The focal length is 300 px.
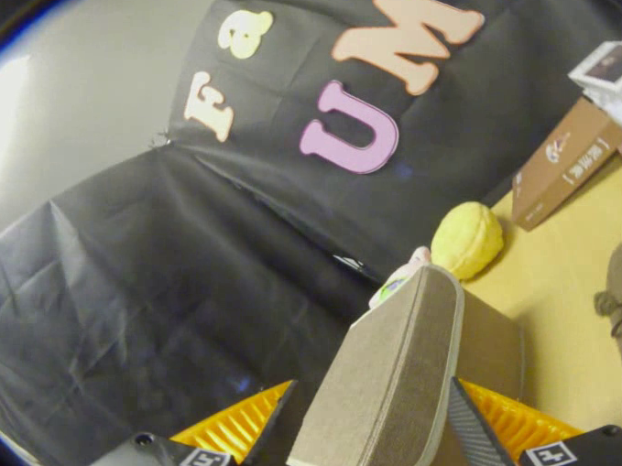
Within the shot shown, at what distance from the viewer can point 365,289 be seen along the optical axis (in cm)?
103.5

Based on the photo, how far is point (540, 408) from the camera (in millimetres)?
176

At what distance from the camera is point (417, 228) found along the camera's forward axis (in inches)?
38.73

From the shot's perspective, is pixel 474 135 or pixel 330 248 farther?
pixel 330 248

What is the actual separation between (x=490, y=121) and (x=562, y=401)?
30.26 inches

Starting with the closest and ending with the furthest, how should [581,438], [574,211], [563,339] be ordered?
[581,438] < [563,339] < [574,211]

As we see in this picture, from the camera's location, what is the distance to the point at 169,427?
1.714ft

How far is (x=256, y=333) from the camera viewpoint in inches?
31.33

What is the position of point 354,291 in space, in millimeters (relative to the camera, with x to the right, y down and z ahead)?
(146, 232, 1011)

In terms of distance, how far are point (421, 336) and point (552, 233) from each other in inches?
12.47

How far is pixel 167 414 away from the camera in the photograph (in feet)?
1.806

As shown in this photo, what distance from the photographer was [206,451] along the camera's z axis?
6.6 centimetres

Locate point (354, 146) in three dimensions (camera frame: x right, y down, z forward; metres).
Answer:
(0.128, -0.319, 0.924)

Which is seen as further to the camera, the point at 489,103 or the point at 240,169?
the point at 240,169

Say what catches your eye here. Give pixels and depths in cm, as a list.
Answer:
- yellow plush ball (465, 239): 47.2 cm
- storage box lid (390, 357): 21.5 cm
- brown carton (564, 161): 32.3 cm
- yellow table (572, 239): 29.1 cm

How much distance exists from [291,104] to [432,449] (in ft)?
3.433

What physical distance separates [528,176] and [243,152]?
101.2 centimetres

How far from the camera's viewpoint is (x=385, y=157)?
892mm
